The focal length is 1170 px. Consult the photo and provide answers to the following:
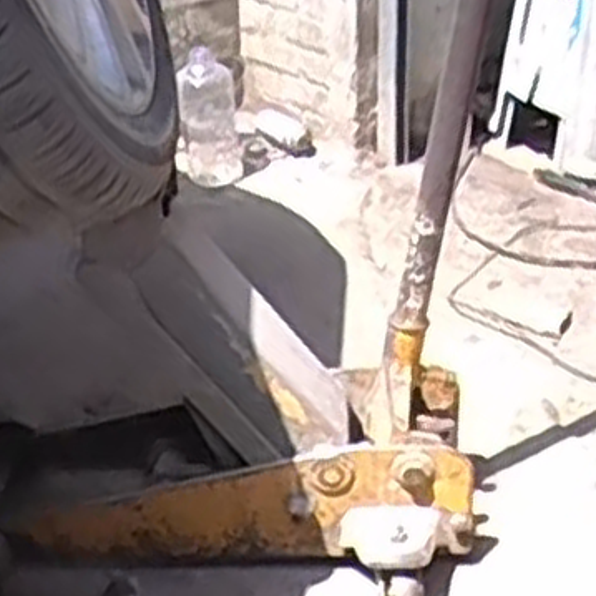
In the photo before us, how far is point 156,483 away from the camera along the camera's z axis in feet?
4.053

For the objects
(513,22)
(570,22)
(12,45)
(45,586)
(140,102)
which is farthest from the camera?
(513,22)

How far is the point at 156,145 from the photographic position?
1045mm

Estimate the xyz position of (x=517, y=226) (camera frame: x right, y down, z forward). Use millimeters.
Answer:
(356, -115, 1910)

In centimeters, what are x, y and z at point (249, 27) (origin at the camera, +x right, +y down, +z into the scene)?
(-10.2, -57.2, 252.6)

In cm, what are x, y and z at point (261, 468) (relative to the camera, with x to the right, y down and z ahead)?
(-3.7, 17.4, 118.7)

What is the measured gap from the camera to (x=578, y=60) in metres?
2.216

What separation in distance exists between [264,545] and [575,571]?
330 millimetres

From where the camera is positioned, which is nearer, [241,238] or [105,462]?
[105,462]

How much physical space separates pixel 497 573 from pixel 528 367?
41.7 cm

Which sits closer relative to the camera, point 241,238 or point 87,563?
point 87,563

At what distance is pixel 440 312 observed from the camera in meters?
1.707

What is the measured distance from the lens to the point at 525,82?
239.0cm

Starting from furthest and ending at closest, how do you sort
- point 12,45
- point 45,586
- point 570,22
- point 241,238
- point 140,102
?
point 570,22, point 241,238, point 45,586, point 140,102, point 12,45

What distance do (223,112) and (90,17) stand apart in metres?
1.257

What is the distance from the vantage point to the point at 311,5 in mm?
2335

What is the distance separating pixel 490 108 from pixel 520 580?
1.474 metres

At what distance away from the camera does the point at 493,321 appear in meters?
1.704

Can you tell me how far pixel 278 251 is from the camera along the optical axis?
1.937m

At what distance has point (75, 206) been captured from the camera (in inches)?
37.08

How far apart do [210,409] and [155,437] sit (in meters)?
0.160

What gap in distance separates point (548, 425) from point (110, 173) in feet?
2.516

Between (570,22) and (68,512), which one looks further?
(570,22)
